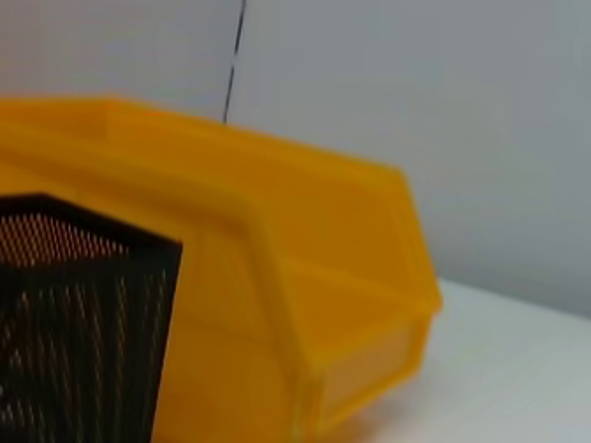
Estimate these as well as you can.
[INFO] measured depth of the point at (76, 285): 326mm
[INFO] less depth (the point at (389, 269) vs the point at (526, 269)): The point at (389, 269)
[INFO] viewer distance to the point at (227, 99): 889mm
